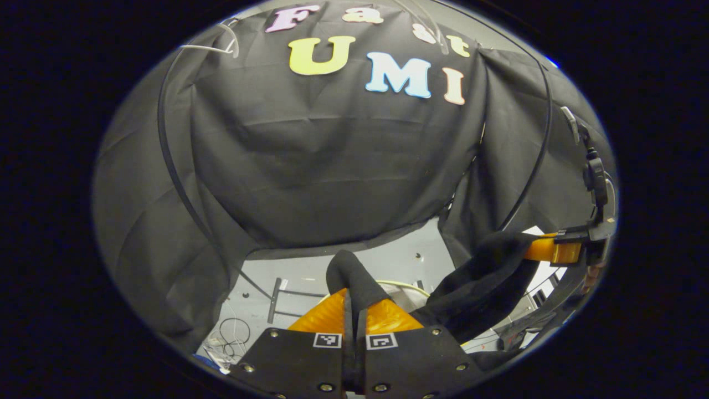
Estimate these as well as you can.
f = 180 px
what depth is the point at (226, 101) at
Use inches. ~20.7 inches
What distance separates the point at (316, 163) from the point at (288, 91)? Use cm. ~42.4 centimeters
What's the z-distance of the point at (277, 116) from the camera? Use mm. ~657 millimeters
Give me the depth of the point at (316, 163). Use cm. ~81.2 centimeters
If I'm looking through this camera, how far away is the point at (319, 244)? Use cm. ~114.9 centimeters
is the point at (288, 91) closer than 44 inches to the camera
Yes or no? yes
